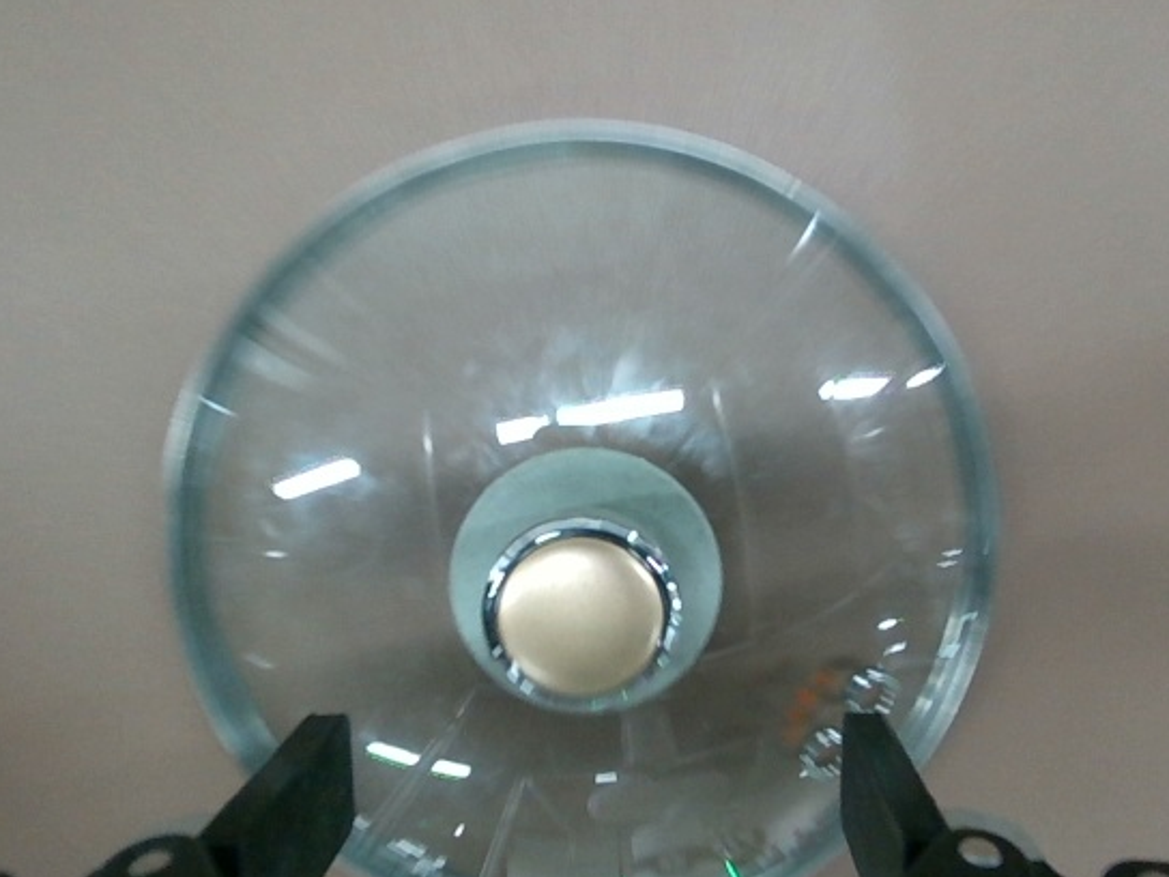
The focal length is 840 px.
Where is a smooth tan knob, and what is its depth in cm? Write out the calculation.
Position in the image: (581, 607)
Opposite edges: (499, 637), (661, 596)
Size in pixels = √((661 - 499)² + (637 - 596)²) = 167 px
Physical size ≈ 3.8 cm
Depth = focal length × physical size / size in pixels = 840 × 3.8 / 167 = 19.1 cm
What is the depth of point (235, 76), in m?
0.229
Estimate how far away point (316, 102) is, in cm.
23.1
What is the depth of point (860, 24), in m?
0.233
